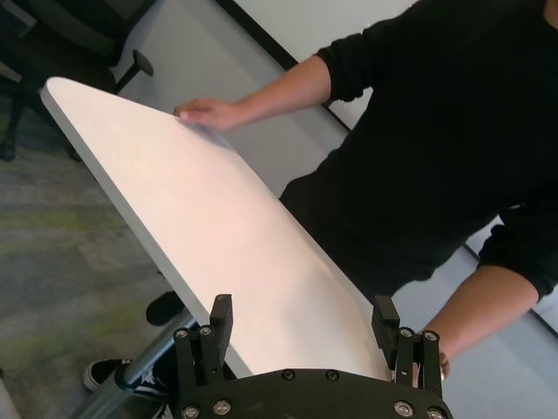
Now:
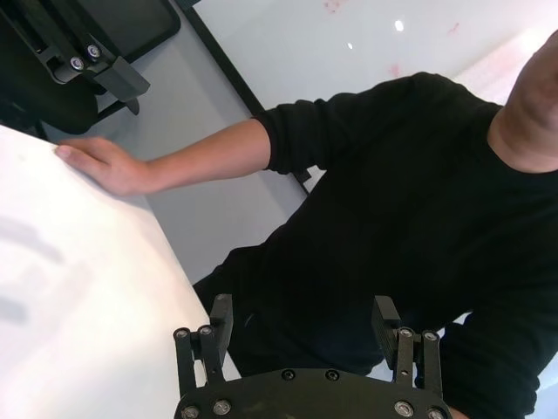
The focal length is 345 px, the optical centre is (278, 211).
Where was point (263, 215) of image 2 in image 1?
[294, 148]
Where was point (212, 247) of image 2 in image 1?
hidden
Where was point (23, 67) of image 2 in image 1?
[36, 47]
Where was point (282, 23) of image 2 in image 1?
out of view
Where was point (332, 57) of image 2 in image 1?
out of view
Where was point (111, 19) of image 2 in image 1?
out of view
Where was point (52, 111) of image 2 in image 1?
hidden
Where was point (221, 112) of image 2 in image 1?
[232, 53]
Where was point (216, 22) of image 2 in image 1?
out of view
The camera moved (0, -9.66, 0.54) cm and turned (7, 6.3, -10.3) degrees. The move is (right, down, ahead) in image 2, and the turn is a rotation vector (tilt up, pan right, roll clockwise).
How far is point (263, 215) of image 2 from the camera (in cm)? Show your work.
Same point in image 1: (294, 148)
Lens distortion: small
Corrected for the turn = (294, 148) rotated by (-7, -6.3, 10.3) degrees = (263, 191)
Parallax in y = 191 - 215 = -24 px
Pixels from centre = 191 - 211 = -20 px
Depth = (focal length * move down - pixels from centre * move ahead) / parallax = (345 * (-9.66) - (-20) * 0.54) / (-24) = (-3332.7 - (-10.8)) / (-24) = -3321.9 / (-24) = 138.4 cm
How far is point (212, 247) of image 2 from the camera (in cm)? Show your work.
Same point in image 1: hidden, so can't triangulate
Estimated depth: about 145.4 cm
